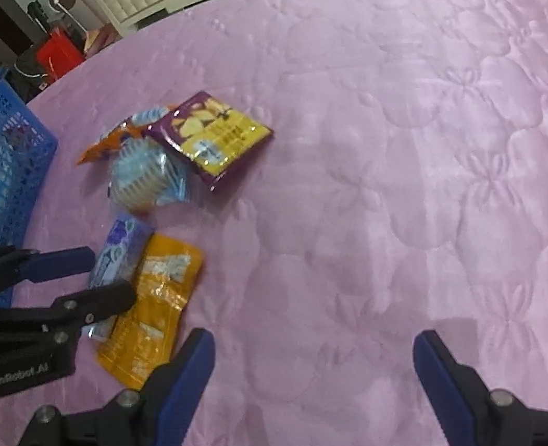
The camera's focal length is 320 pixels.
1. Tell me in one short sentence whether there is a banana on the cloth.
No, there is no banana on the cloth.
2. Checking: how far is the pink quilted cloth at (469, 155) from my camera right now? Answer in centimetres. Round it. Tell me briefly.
It's roughly 16 centimetres from the lens.
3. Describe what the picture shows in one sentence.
Several colourful wrapped packets lie on a pinkish-purple quilted cloth, with black gripper parts in the foreground and part of a blue basket at the left edge.
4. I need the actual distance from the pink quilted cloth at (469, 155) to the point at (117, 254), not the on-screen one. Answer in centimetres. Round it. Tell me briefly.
Estimated: 22 centimetres.
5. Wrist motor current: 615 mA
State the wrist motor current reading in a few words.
615 mA
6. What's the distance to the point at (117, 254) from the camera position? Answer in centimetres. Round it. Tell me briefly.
Somewhere near 19 centimetres.
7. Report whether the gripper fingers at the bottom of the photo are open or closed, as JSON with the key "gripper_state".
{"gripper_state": "open"}
